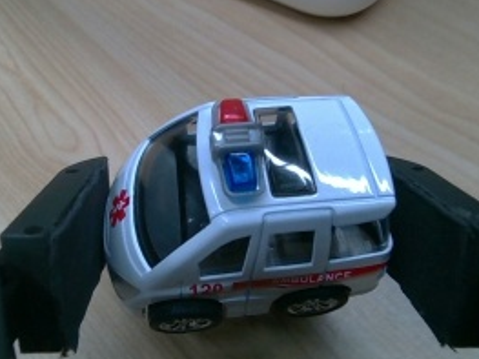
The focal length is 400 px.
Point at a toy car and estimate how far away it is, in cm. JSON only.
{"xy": [252, 197], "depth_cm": 7.2}
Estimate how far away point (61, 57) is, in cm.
18.1
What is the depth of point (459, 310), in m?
0.069
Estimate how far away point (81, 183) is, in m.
0.083
